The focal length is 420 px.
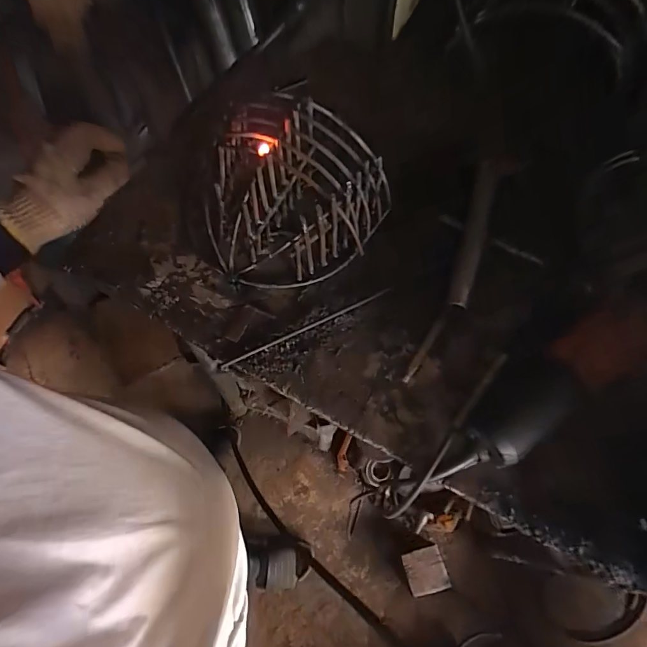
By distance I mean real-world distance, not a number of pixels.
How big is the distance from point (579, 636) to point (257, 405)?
99.5 cm

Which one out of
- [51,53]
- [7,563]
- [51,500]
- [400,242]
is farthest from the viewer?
[51,53]

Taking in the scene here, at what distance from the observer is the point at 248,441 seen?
1300 mm

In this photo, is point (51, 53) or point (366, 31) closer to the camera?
point (366, 31)

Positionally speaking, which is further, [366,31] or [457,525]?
[457,525]

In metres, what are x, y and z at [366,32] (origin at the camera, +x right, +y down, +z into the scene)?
(0.057, -0.401, 0.591)

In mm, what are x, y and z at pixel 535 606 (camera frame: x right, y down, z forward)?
(531, 715, 1078)

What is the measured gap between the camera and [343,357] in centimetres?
46.0

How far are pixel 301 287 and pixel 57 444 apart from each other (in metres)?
0.30

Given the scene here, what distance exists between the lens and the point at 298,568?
1127 millimetres

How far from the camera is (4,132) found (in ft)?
3.36

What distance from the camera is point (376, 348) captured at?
0.46 m

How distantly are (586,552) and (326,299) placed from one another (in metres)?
0.34

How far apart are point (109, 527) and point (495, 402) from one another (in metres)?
0.34

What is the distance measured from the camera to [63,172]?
40.5cm

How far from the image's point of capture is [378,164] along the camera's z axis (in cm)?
46.8

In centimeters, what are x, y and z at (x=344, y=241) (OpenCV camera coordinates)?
(2.4, -10.0, 51.9)

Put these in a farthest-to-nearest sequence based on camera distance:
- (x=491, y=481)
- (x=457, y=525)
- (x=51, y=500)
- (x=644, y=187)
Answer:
(x=457, y=525), (x=644, y=187), (x=491, y=481), (x=51, y=500)

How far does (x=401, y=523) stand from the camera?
46.19 inches

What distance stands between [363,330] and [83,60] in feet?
2.87

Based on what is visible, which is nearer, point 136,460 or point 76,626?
point 76,626

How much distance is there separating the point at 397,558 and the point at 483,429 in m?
0.92

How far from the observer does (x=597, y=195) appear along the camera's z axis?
0.57 meters
